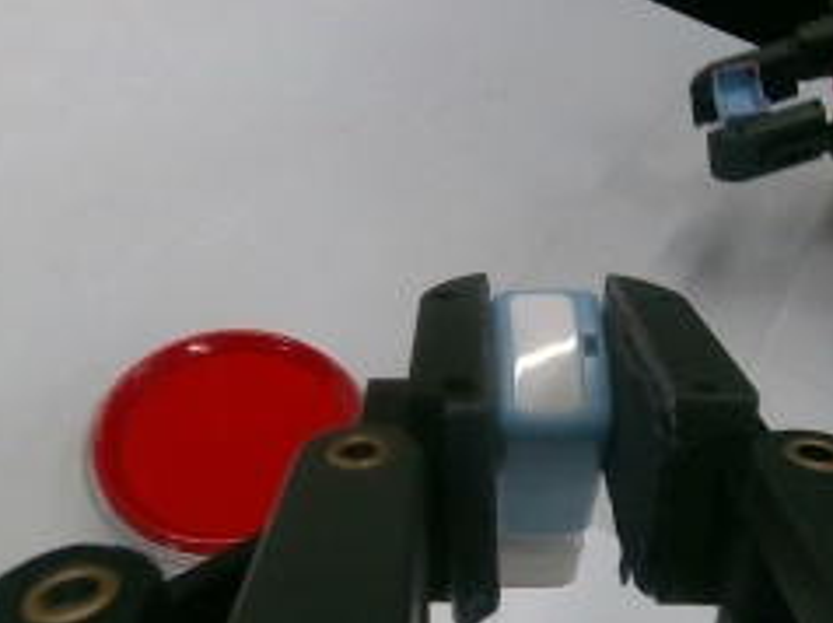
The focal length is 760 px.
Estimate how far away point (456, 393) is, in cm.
8.7
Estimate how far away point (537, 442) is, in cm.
10.0
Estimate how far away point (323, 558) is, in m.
0.06
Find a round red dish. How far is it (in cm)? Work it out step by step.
Position in the image: (222, 404)
Opposite edges: (130, 527), (287, 339)
Apparent size = sqrt((287 - 130)^2 + (527 - 339)^2) = 245 px
Physical size ≈ 7.3 cm
Depth = focal length * physical size / apparent size = 760 * 7.3 / 245 = 22.6 cm
